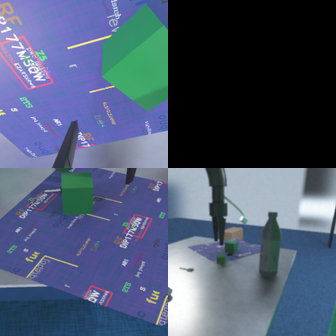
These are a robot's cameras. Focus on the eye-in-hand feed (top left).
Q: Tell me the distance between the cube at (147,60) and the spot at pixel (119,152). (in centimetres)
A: 19.0 centimetres
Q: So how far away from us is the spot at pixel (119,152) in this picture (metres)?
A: 0.245 metres
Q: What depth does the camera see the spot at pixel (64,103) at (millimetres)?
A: 189 millimetres
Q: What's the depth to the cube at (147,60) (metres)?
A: 0.091 metres
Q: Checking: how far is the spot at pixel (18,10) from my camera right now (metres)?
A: 0.129 metres
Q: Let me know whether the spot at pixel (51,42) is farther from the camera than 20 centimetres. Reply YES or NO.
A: NO
